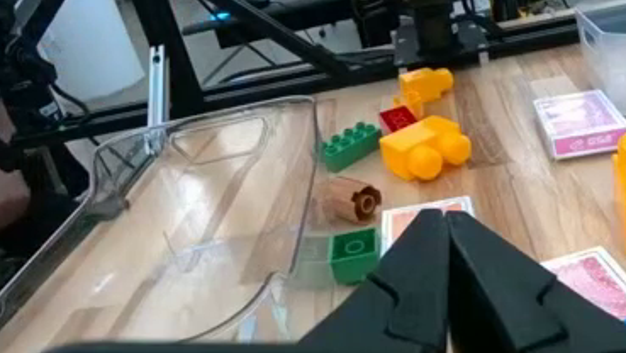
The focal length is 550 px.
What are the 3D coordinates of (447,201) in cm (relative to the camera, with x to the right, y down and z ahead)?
(9.9, 1.8, 40.0)

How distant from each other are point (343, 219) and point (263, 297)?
0.098 m

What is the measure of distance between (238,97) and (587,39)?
476mm

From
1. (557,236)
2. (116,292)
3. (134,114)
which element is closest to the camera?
(557,236)

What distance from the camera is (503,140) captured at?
497 mm

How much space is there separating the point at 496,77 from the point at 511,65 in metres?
0.041

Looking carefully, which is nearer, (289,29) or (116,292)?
(116,292)

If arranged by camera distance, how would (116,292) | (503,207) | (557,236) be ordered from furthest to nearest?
(116,292)
(503,207)
(557,236)

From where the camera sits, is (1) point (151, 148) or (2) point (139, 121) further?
(2) point (139, 121)

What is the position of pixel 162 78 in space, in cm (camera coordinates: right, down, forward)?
(-19.8, -13.2, 76.5)

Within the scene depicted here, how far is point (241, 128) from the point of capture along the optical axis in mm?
715

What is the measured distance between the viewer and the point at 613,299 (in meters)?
0.273

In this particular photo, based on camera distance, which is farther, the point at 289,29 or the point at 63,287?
the point at 289,29

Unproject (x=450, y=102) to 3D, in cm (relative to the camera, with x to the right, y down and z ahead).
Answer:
(15.7, -8.4, 61.0)

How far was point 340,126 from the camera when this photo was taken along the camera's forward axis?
63.8 cm

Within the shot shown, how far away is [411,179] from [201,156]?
0.288 metres

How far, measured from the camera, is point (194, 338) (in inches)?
14.88

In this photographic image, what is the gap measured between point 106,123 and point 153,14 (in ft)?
0.637

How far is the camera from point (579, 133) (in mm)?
431

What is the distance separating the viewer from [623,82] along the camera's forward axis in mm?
470

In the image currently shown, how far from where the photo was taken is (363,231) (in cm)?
39.1

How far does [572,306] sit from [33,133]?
92.5 centimetres

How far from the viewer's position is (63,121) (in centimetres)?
89.6
